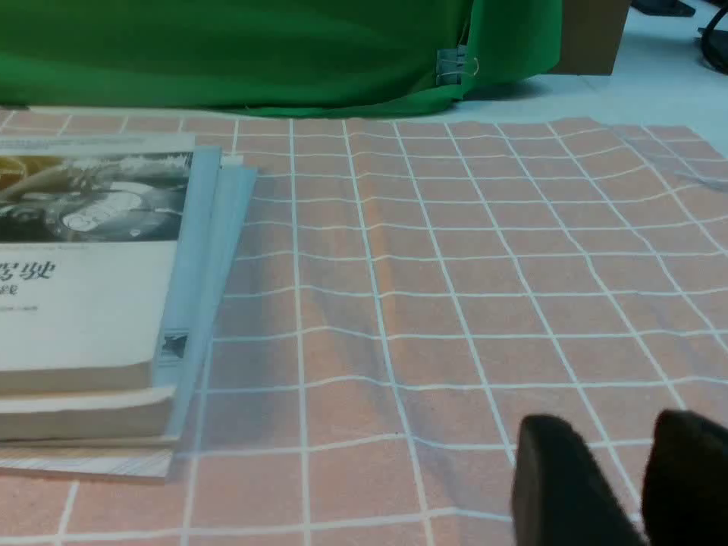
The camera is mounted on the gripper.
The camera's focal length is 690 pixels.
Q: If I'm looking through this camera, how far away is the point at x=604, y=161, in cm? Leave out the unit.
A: 52
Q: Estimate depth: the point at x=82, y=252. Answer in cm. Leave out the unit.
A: 33
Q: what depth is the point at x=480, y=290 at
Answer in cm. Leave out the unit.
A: 38
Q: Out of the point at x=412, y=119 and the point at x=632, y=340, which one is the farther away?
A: point at x=412, y=119
